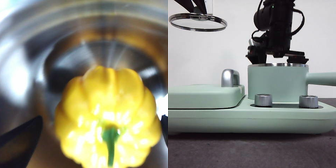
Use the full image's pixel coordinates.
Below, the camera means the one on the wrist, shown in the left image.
the yellow pumpkin @ (107, 136) side-to-side offset: 0.3 cm to the right.
